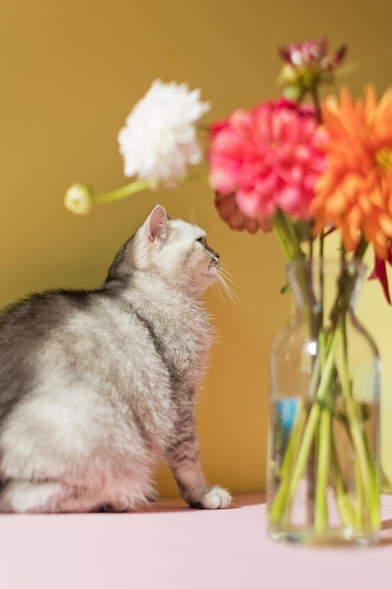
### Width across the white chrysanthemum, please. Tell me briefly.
About 9.2cm, judging by the image.

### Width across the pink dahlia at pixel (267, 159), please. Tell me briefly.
About 9.9cm, judging by the image.

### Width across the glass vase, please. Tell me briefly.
About 9.9cm, judging by the image.

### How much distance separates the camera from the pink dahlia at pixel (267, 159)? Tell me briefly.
Estimated at 97.5cm.

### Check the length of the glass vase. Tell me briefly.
around 26.0cm

